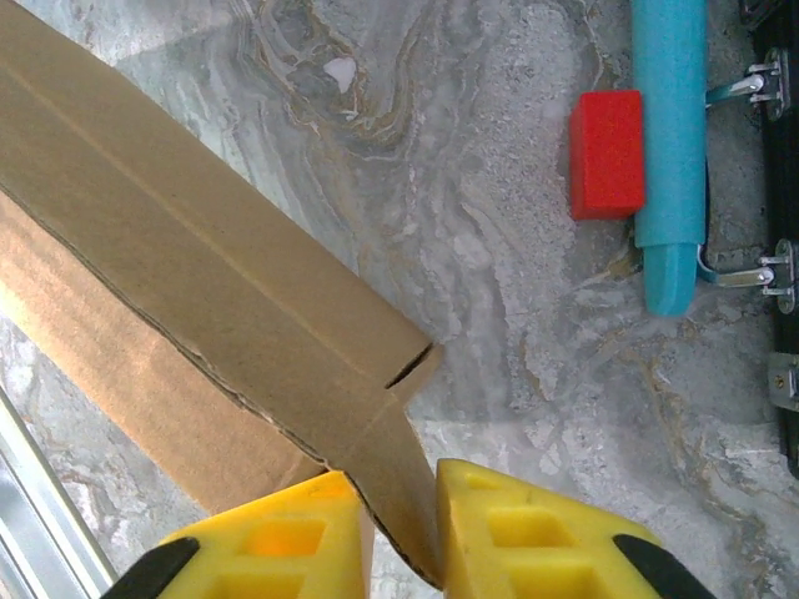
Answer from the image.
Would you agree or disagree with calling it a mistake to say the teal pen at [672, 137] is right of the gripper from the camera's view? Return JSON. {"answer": "disagree"}
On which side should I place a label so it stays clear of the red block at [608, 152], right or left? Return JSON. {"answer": "left"}
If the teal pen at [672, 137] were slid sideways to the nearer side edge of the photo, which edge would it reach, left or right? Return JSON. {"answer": "right"}
